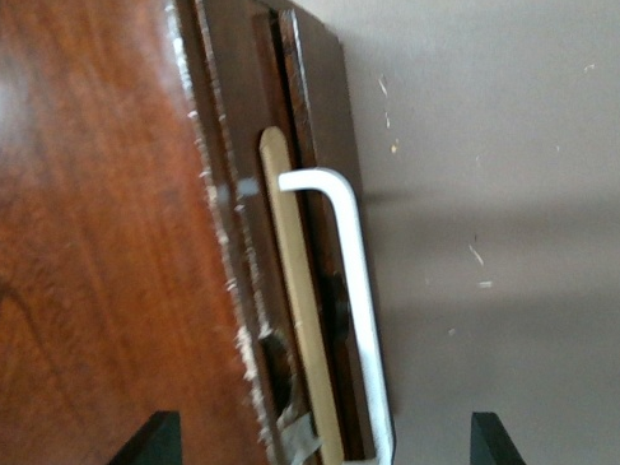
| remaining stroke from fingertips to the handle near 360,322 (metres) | 0.066 |
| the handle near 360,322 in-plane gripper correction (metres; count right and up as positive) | (0.012, 0.017) |
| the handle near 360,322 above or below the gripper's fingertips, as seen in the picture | above |
